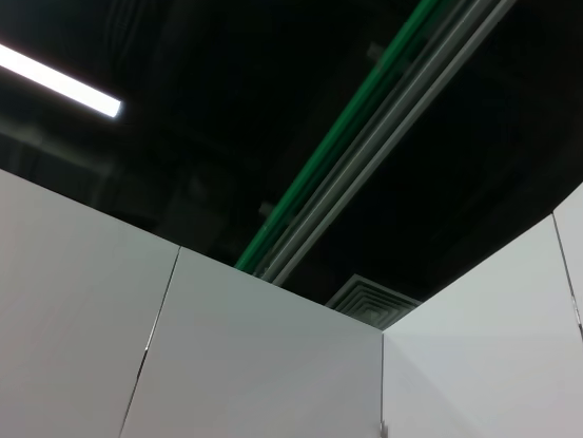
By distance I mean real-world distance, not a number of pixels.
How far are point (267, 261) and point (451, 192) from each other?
0.900 m

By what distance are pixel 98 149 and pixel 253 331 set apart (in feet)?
6.885

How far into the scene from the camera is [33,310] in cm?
83.6

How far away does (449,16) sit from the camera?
6.806 feet

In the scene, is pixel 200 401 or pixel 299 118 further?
pixel 299 118

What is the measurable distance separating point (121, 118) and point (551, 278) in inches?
88.24

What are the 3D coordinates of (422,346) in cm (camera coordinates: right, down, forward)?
(21.0, 20.5, 103.0)

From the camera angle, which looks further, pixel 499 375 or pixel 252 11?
pixel 252 11

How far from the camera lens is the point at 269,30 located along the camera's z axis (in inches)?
94.37

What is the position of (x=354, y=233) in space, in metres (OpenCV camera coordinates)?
(0.287, 0.067, 2.881)

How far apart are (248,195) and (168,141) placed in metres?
0.436

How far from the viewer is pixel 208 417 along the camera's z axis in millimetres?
874

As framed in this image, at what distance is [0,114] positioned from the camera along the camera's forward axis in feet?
9.110

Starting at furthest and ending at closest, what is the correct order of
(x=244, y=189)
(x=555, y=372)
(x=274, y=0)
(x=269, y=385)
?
(x=244, y=189) → (x=274, y=0) → (x=269, y=385) → (x=555, y=372)

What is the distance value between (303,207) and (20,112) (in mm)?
1273

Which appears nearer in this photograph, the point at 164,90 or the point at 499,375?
the point at 499,375

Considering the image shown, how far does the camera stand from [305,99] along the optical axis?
2576 mm

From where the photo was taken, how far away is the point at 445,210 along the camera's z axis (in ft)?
8.963

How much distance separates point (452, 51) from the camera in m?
2.069

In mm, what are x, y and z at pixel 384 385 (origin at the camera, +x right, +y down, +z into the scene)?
(153, 276, 1061)

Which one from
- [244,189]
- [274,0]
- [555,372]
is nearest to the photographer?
[555,372]

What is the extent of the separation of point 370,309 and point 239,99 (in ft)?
4.133

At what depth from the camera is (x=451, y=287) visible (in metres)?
1.044
